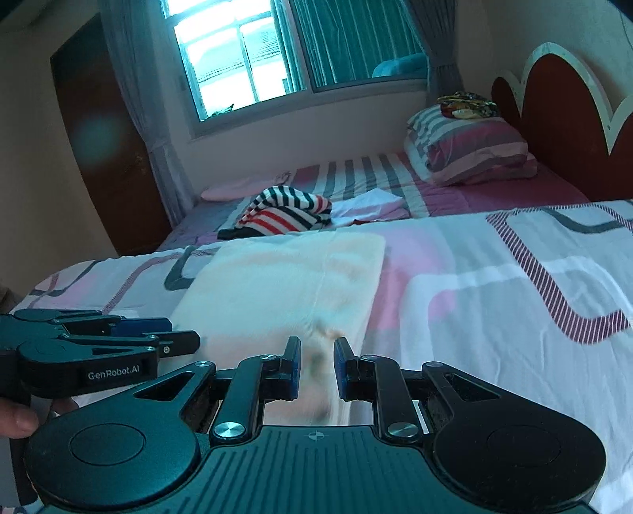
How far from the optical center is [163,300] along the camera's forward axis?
0.346 m

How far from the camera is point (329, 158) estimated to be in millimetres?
1771

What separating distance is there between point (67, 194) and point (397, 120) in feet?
8.896

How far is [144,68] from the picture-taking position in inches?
54.35

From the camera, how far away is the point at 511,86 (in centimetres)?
107.9

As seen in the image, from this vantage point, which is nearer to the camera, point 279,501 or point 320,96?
point 279,501

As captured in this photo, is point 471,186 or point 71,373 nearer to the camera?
point 71,373

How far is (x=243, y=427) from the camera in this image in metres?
0.056

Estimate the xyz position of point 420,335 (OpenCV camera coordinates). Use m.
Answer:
(0.083, 0.050, 0.216)

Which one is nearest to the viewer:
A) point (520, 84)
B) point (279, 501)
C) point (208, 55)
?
point (279, 501)

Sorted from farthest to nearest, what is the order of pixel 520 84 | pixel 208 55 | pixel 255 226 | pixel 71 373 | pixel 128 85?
pixel 208 55
pixel 128 85
pixel 520 84
pixel 255 226
pixel 71 373

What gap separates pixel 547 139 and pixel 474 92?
666mm

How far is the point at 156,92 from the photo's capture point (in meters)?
1.521

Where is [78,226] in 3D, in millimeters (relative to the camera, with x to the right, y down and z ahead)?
(-2099, -402, 1976)

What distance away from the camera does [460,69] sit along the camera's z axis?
1.309 m

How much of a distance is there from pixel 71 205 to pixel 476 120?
2980mm

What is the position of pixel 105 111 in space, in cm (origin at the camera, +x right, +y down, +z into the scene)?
(-162.5, -124.5, 159.5)

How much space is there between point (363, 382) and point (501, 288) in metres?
0.213

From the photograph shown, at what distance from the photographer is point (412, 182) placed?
1.218m

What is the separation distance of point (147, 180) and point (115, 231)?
700 mm

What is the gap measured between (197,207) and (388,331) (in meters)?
1.689

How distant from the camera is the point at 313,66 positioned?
5.172 feet
